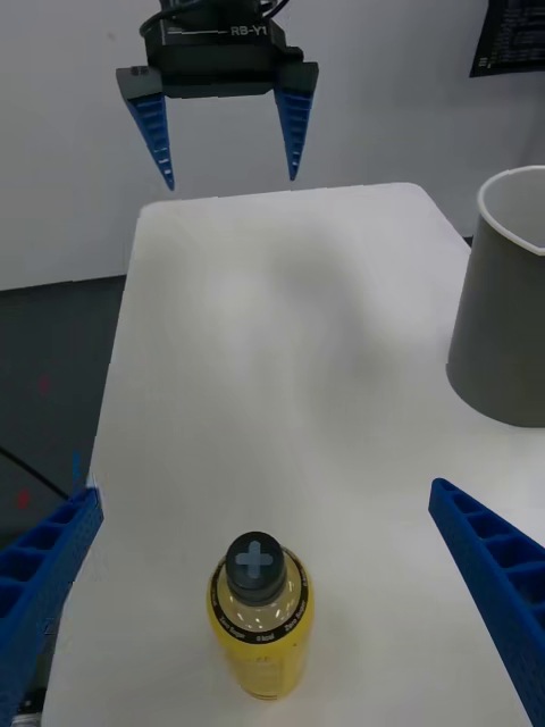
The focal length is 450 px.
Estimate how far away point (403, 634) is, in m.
0.38
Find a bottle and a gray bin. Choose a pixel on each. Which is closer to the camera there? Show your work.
Bottle: at (261, 607), depth ~ 22.9 cm
Gray bin: at (496, 354), depth ~ 46.7 cm
Depths: 22.9 < 46.7
Answer: bottle
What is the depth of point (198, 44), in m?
0.36
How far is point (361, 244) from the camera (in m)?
0.81
